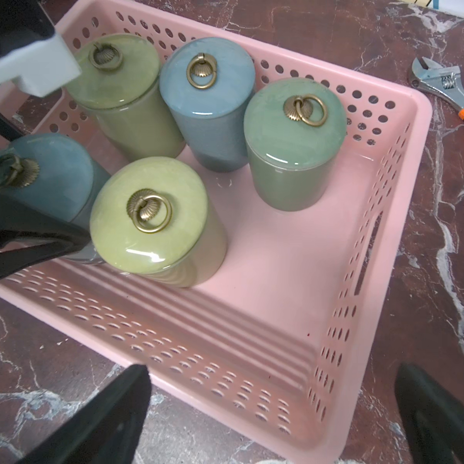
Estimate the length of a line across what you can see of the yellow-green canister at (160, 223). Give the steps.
True size ≈ 7.7 cm
Opposite edges: (145, 276), (179, 161)
Size in the image = sqrt((179 - 145)^2 + (276 - 161)^2) = 120 px
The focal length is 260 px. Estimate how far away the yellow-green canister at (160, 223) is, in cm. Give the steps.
Distance from the camera = focal length * true size / size in the image = 260 * 7.7 / 120 = 16.7 cm
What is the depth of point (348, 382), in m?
0.148
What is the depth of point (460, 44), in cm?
34.0
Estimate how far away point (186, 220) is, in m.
0.170
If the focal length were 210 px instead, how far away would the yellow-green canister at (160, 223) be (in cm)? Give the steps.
Distance from the camera = focal length * true size / size in the image = 210 * 7.7 / 120 = 13.5 cm
